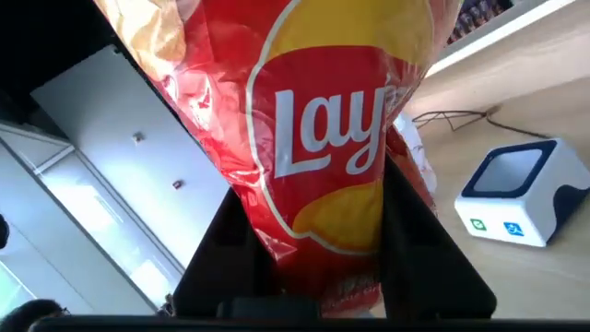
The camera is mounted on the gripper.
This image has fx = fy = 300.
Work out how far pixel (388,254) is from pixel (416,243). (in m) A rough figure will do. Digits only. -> 0.01
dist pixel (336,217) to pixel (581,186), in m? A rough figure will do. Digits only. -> 0.37
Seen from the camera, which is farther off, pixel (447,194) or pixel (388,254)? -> pixel (447,194)
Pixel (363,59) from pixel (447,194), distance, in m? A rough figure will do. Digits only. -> 0.51
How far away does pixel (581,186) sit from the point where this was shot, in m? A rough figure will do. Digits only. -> 0.31
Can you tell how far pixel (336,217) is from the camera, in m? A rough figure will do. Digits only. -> 0.08
